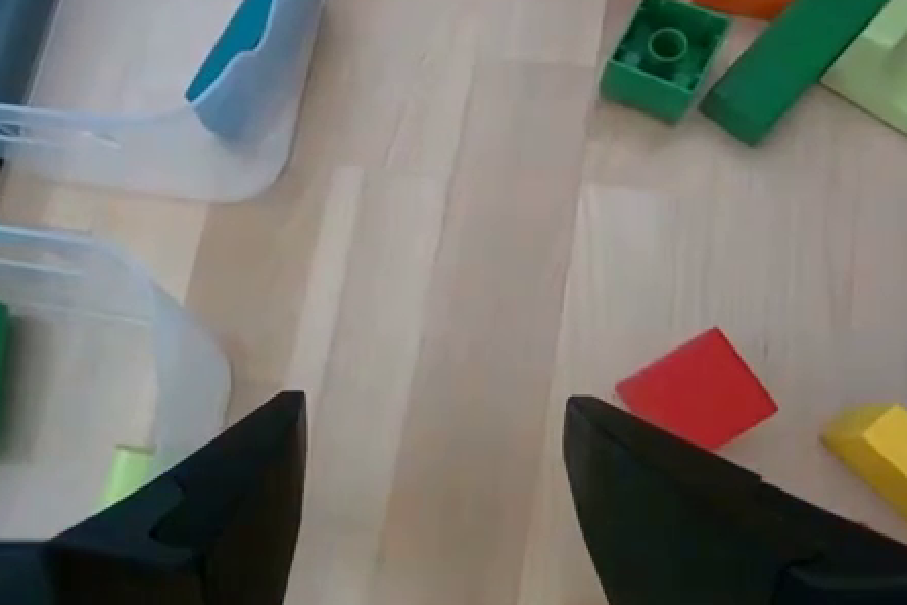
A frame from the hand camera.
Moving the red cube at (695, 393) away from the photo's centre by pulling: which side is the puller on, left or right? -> right
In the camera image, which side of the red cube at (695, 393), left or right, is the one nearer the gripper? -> left
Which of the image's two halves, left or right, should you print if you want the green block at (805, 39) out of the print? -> left
